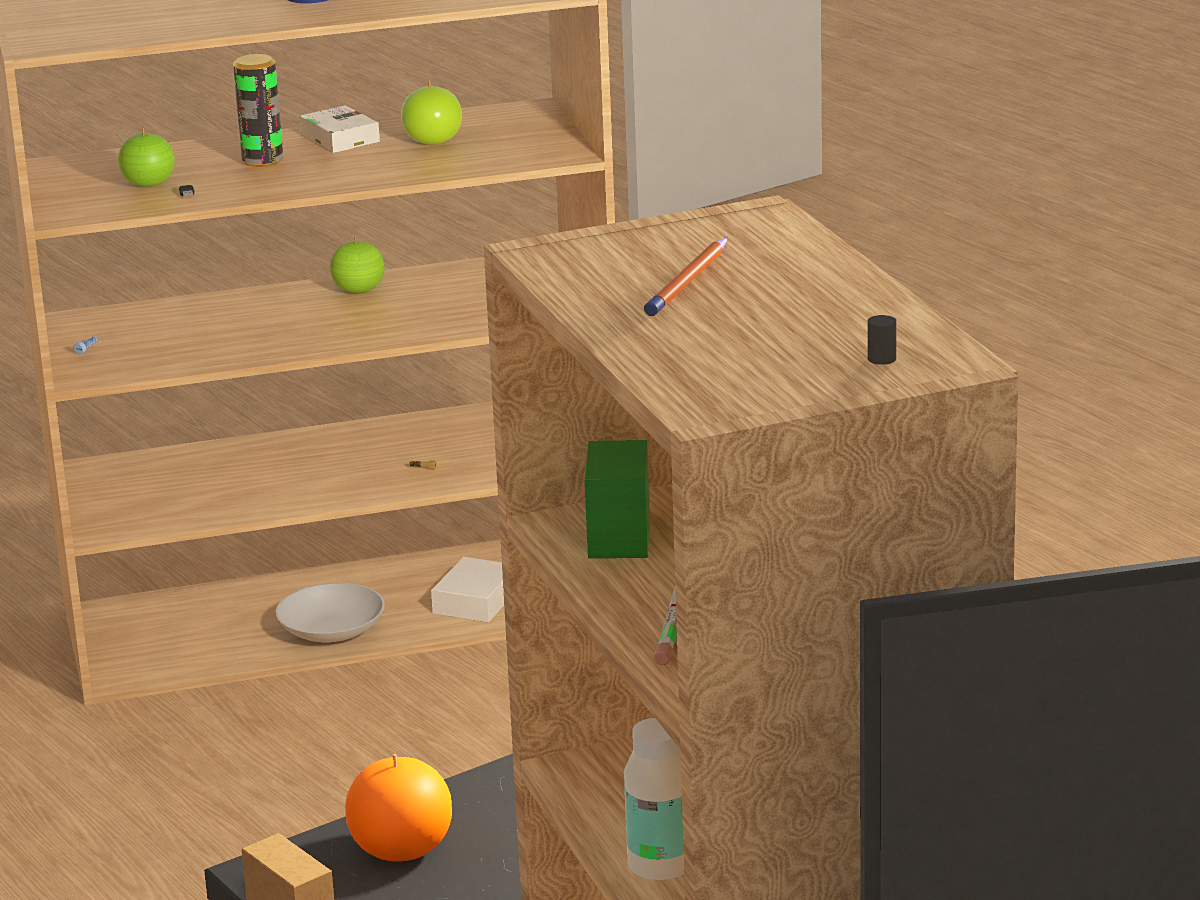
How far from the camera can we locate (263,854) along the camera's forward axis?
87.52 inches

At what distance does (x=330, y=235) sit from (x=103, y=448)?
938 millimetres

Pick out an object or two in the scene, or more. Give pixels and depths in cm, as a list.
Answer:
- pen (684,277): 181.6 cm
- block (617,499): 188.6 cm

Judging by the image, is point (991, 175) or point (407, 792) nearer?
point (407, 792)

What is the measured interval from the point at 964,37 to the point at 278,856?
4426mm

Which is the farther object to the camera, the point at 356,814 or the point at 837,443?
the point at 356,814

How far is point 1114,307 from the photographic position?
497.6 centimetres

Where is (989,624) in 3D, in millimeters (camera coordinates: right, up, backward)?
(205, -92, -1580)

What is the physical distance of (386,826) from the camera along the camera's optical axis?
7.411 ft

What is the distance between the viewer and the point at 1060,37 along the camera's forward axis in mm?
6341

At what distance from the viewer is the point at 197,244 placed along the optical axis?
17.746ft

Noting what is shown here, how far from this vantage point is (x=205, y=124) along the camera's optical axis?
6.03 m

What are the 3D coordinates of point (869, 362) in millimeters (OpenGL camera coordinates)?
(153, 50, -1707)

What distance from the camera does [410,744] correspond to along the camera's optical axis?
376.3 cm

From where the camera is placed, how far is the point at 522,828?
2.07m

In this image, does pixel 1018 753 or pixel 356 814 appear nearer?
pixel 1018 753

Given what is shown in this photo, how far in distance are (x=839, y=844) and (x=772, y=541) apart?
210 mm

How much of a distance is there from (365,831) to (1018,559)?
80.44 inches
